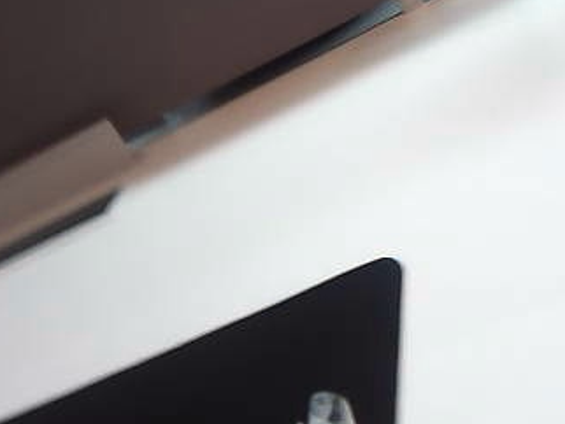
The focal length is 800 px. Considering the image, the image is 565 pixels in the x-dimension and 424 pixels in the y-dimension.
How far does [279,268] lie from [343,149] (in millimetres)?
126

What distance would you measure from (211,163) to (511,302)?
40.5cm

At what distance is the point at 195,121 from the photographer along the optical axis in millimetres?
839

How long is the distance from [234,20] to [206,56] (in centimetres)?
5.0

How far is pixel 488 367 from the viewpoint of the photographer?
0.323 metres

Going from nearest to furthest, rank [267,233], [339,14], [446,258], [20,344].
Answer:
[446,258] < [267,233] < [20,344] < [339,14]

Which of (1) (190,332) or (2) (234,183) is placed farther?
(2) (234,183)

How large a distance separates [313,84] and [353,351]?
393mm

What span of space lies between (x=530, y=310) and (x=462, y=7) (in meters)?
0.408

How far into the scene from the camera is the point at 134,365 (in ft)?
1.617

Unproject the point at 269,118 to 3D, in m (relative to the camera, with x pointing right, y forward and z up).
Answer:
(-0.012, 0.718, 0.084)

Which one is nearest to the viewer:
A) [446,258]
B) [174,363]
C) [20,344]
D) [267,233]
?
[446,258]

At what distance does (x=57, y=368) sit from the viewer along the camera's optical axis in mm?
558

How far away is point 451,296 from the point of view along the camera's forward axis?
14.62 inches

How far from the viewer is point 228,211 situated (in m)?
0.605

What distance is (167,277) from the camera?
57.3 centimetres

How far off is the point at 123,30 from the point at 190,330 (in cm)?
38.7

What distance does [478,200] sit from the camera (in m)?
0.422

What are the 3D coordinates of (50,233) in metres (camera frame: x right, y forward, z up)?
(-0.219, 0.800, -0.019)

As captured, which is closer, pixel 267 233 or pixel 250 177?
pixel 267 233

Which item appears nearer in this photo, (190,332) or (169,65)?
(190,332)

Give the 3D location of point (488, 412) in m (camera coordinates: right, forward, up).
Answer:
(0.079, 0.306, -0.077)

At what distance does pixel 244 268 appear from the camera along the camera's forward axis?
1.692 feet
